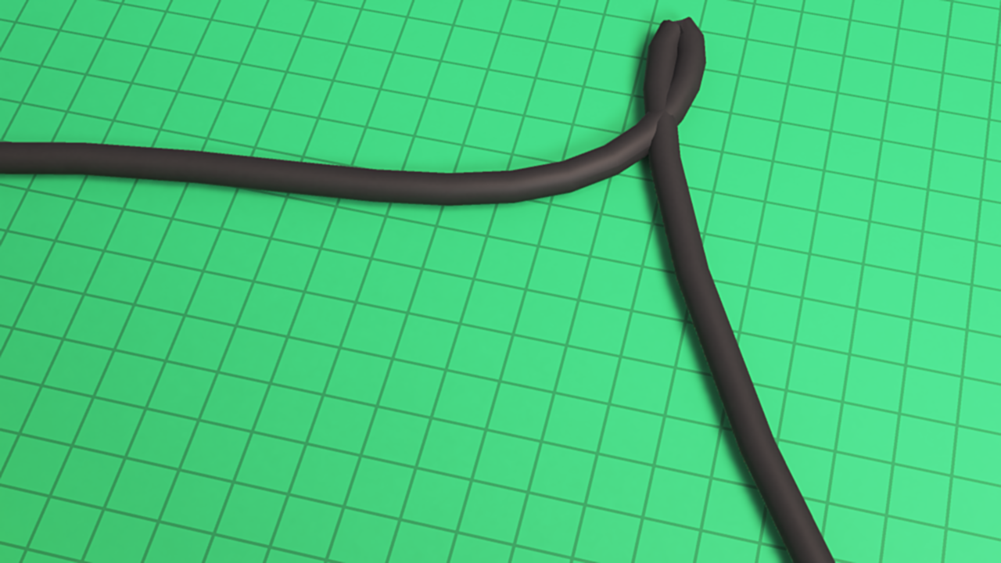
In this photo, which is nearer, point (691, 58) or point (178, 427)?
point (178, 427)

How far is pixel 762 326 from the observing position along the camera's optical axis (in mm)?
270

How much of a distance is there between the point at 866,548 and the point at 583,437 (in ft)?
0.159

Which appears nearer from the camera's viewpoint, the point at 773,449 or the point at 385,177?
the point at 773,449

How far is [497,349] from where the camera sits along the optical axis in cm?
26.9

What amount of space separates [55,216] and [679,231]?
0.113m

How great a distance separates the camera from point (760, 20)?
0.308 meters

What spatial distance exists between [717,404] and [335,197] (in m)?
0.078

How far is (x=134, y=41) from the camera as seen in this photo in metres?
0.308

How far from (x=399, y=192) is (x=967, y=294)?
4.00 inches

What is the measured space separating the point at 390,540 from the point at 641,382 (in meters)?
0.050

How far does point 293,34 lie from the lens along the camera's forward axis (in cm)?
30.8

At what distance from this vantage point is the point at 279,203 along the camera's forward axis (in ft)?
0.940

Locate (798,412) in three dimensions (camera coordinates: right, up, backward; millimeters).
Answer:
(50, -22, -261)

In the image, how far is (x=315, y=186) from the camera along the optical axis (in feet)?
0.928

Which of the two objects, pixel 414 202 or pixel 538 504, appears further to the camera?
pixel 414 202

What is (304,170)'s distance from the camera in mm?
283

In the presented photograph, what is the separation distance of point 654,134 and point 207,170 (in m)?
0.082

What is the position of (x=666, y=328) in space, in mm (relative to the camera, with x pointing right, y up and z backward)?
(29, -8, -271)

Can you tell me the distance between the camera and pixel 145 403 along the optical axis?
10.42 inches

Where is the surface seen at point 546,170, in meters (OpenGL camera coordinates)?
(0.008, 0.020, -0.282)
